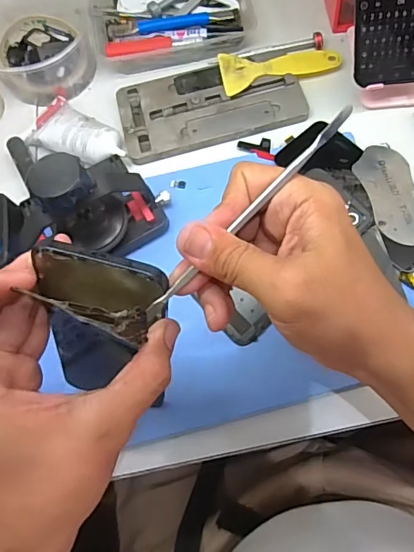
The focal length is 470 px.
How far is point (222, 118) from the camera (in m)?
0.47
